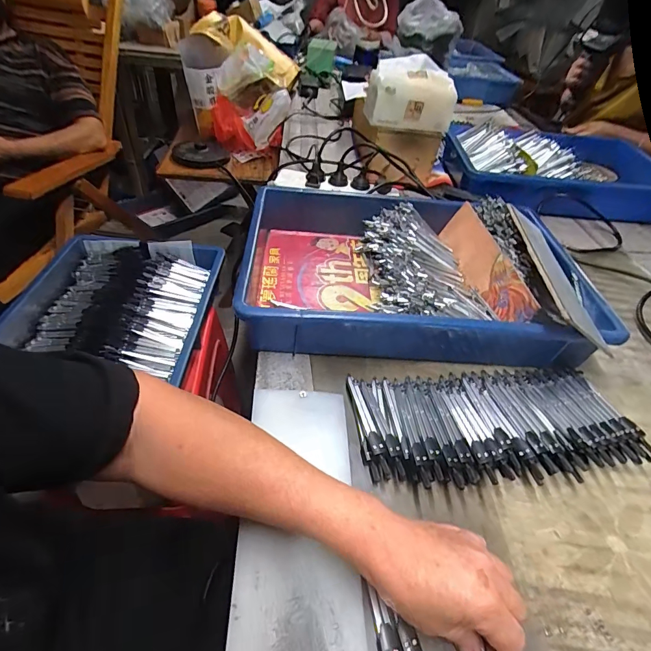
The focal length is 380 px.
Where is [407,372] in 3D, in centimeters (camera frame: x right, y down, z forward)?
(9.5, 5.5, 44.6)

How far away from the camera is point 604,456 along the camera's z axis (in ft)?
1.203

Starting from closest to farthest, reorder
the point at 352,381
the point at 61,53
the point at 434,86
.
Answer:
the point at 352,381 → the point at 434,86 → the point at 61,53

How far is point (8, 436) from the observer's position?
186 millimetres

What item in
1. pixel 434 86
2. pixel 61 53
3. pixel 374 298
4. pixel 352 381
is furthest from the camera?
pixel 61 53

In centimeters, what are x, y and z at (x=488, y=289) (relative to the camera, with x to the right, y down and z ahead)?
(20.5, -4.4, 48.8)

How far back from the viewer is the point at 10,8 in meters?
0.924

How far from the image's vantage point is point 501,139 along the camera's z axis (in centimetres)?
72.3

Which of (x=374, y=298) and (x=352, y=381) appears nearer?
(x=352, y=381)

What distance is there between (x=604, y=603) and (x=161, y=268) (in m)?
0.721

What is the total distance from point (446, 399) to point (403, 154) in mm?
533

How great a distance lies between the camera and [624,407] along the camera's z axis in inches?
17.18

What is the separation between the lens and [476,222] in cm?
53.8

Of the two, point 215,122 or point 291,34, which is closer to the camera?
point 215,122

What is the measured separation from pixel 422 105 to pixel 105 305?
2.086 ft

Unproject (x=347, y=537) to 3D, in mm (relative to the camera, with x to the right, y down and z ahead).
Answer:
(14, 138, 247)

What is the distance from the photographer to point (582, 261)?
62.6 centimetres

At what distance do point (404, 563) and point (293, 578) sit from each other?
89 millimetres

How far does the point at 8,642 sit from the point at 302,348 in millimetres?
310

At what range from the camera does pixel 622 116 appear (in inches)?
37.71

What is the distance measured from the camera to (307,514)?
0.831ft

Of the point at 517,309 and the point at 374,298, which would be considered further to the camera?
the point at 374,298

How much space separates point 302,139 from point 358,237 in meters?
0.390
